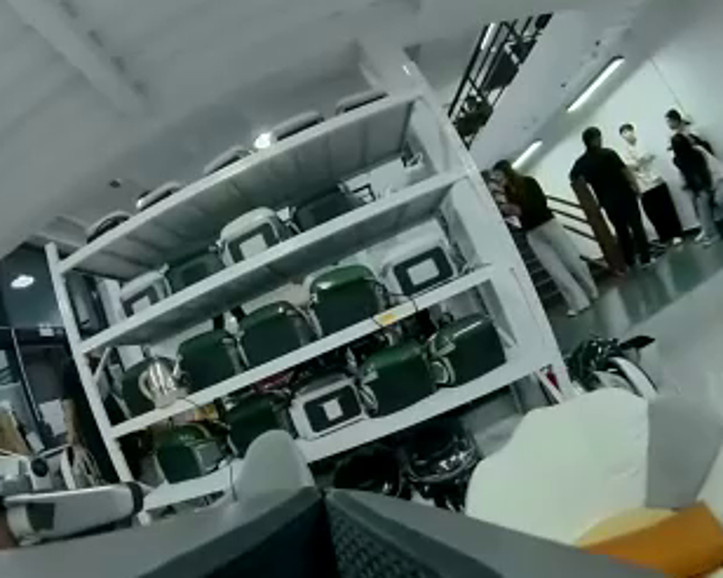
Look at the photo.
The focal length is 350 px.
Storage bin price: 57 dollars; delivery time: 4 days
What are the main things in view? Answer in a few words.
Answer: White shelves, green and white appliance-like objects, people, stairs
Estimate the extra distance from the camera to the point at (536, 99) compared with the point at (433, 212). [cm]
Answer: 255
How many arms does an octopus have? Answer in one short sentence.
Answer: An octopus has eight arms.
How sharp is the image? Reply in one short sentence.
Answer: The image is rather soft and blurry, with little fine detail.
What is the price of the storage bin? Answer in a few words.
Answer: 57 dollars
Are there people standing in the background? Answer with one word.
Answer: Yes
